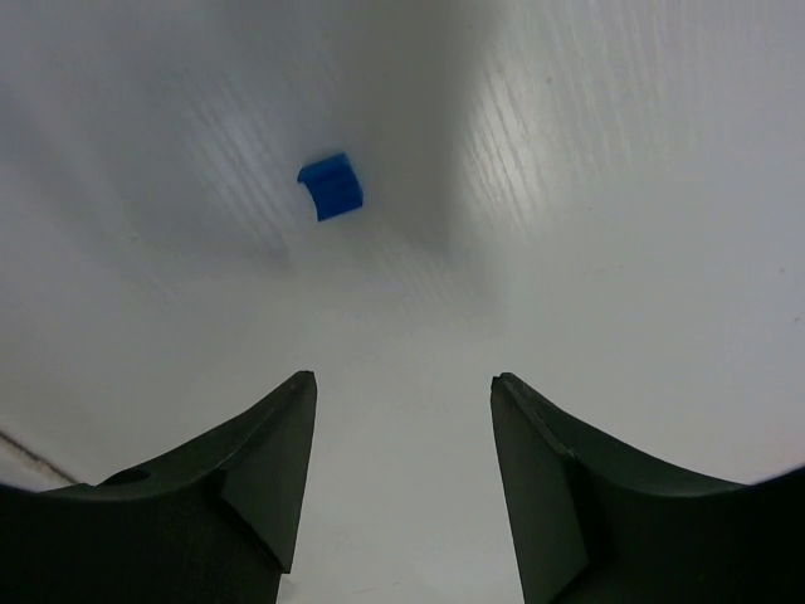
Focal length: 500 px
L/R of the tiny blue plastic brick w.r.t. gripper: Left.
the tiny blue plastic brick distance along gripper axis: 5.2 centimeters.
